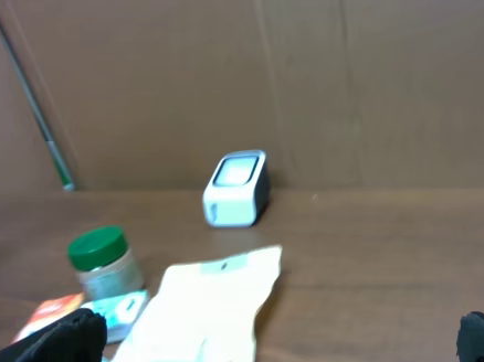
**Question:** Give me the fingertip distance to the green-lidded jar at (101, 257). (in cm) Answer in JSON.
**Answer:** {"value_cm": 38.8}

